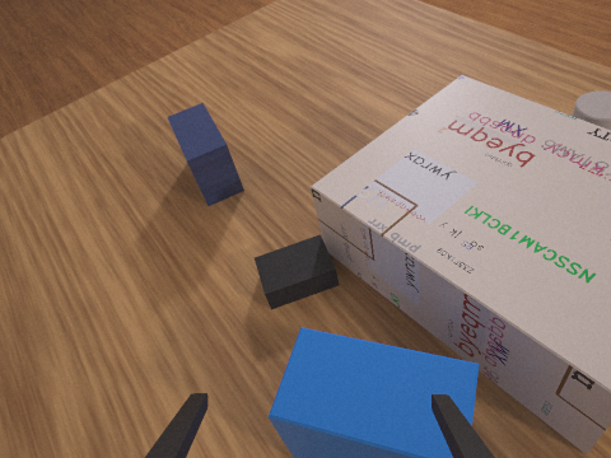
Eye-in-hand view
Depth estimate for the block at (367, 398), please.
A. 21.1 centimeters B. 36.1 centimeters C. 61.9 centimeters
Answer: A
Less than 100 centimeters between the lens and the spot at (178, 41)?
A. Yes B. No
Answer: B
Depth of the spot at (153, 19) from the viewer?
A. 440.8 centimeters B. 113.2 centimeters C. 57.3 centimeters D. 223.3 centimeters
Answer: D
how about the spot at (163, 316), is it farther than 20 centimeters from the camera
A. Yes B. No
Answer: A
